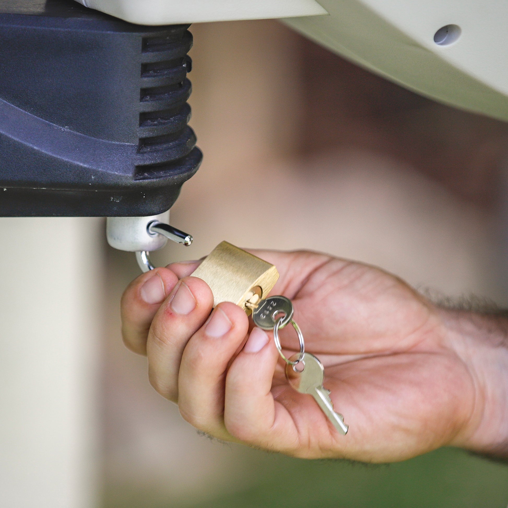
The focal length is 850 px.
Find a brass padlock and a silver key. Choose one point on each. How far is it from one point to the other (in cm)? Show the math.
Brass padlock: pixel (236, 276), depth: about 33.8 cm
Silver key: pixel (314, 386), depth: about 34.9 cm
Offset in the image plane: about 5.5 cm
Depth offset = 34.9 - 33.8 = 1.1 cm
Distance = sqrt(offset in the image plane^2 + depth offset^2) = sqrt(5.5^2 + 1.1^2) = 5.6 cm
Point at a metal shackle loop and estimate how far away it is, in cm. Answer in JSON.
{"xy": [165, 232], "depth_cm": 31.6}
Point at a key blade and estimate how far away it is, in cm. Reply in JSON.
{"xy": [329, 410], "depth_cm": 34.6}
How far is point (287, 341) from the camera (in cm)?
42.3
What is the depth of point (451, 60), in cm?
28.1
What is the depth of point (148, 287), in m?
0.36
